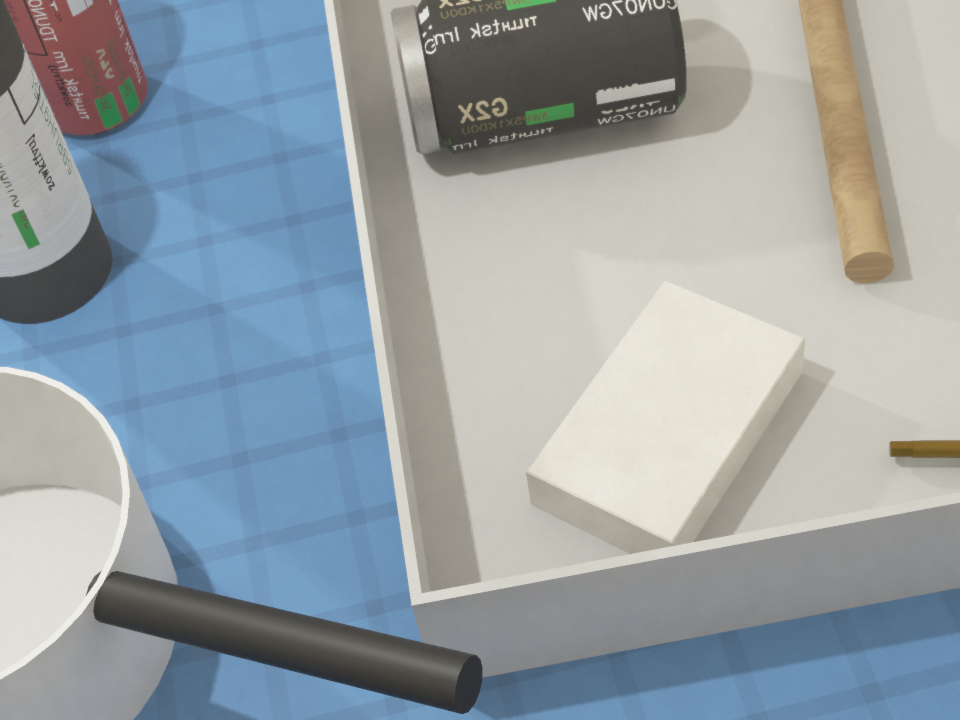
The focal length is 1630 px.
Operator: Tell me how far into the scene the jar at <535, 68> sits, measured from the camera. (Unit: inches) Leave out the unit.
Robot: 33.6
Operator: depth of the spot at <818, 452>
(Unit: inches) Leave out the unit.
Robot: 30.5
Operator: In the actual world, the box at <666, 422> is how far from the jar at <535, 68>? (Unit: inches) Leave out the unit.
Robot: 8.4
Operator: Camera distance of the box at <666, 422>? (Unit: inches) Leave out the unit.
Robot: 29.9
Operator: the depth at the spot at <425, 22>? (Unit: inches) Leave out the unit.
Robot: 33.9
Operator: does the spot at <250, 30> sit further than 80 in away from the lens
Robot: no
